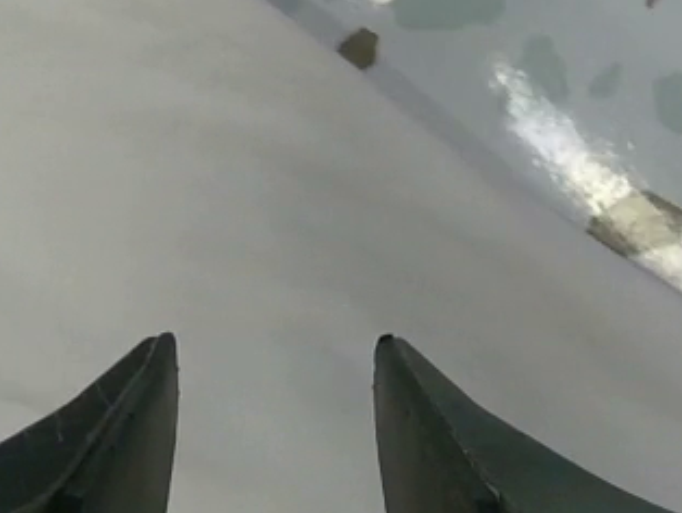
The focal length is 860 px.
Camera distance of the spot at 183,155, in inches? Answer in JSON.
Answer:
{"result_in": 7.9}
Pick the nearer of the spot at 426,188 and the spot at 70,501. Answer in JSON.
Answer:
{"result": "spot at 70,501"}
Tell me how far into the scene the spot at 561,444 sits, measured from the camera. Answer in inches. Answer in JSON.
Answer:
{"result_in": 8.3}
Estimate the camera's range to the spot at 331,283. Answer in inches. Answer in JSON.
Answer:
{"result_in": 8.1}
